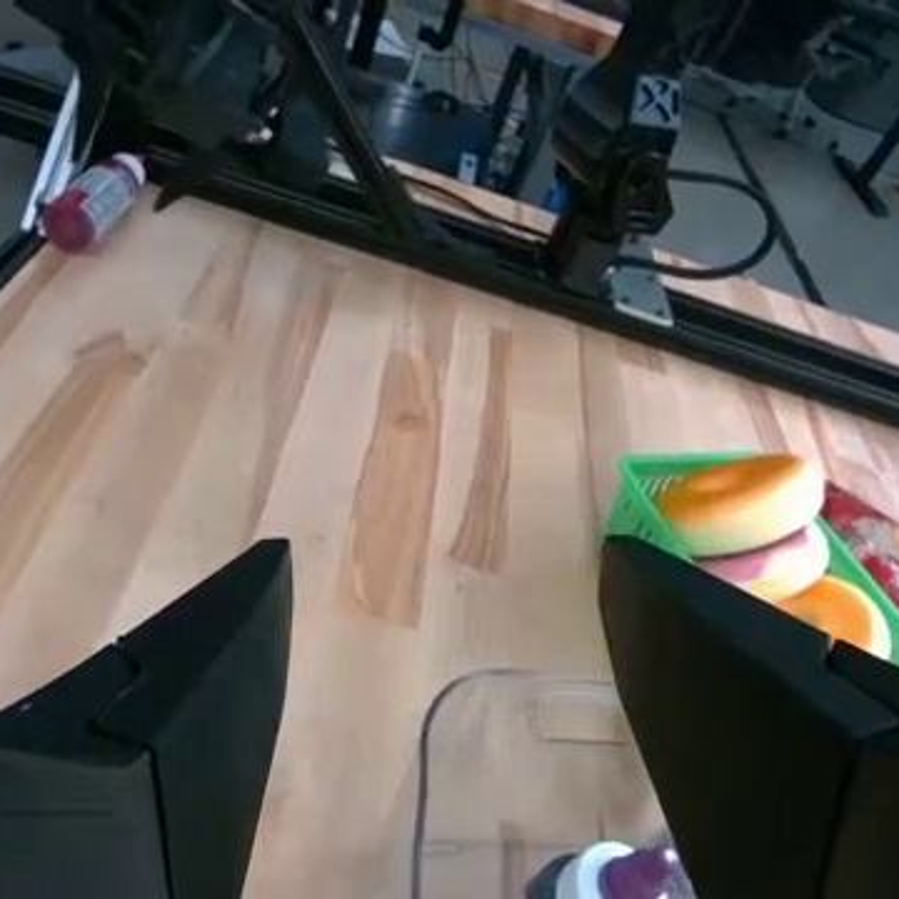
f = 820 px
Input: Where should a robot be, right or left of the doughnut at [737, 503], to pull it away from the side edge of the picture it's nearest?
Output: left
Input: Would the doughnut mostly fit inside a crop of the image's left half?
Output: no
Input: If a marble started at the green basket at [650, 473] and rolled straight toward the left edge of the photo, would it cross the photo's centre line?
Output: yes
